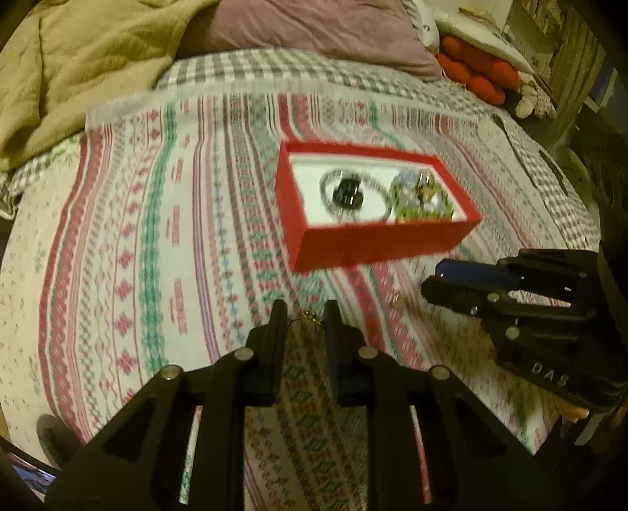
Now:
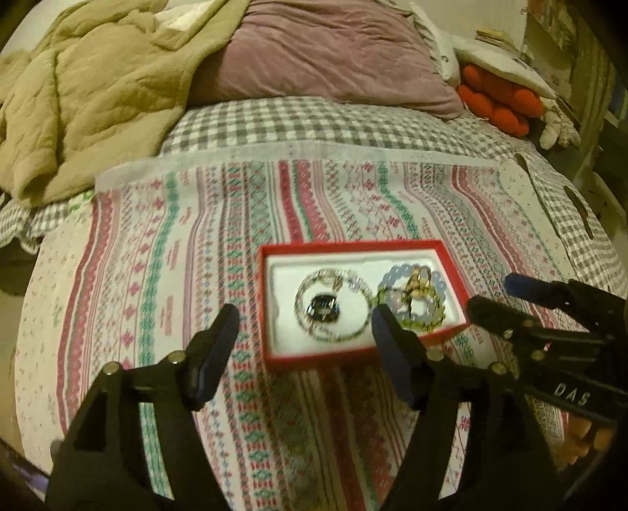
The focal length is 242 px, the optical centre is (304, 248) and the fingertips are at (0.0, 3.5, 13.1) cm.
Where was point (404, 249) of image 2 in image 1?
[407, 160]
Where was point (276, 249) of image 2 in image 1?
[296, 145]
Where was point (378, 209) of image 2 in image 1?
[373, 139]
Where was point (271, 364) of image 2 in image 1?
[307, 234]
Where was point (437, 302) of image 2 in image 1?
[445, 200]
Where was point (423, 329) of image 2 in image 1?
[439, 218]
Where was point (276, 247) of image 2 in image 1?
[296, 143]
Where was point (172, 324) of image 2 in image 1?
[180, 232]
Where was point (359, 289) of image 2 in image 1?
[375, 187]
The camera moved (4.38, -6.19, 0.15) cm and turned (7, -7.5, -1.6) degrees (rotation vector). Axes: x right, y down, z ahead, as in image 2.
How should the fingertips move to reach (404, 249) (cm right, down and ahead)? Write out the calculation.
Same point in image 1: (407, 160)
Lens distortion: too large to triangulate
Estimated depth ≈ 21.8 cm
Right of the camera ≈ 9.7 cm
Down from the camera ≈ 0.1 cm
From the fingertips = (right, down, depth) - fingertips = (9.7, 0.1, 21.8) - (0.0, 3.5, 13.1) = (9.7, -3.4, 8.7) cm
Is that point where the fingertips would close? no
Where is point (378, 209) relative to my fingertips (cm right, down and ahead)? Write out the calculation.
Same point in image 1: (373, 139)
Lens distortion: too large to triangulate
Estimated depth ≈ 30.7 cm
Right of the camera ≈ 9.9 cm
Down from the camera ≈ -5.1 cm
From the fingertips = (right, down, depth) - fingertips = (9.9, -5.1, 30.7) - (0.0, 3.5, 13.1) = (9.9, -8.6, 17.6) cm
Is that point where the fingertips would close? no
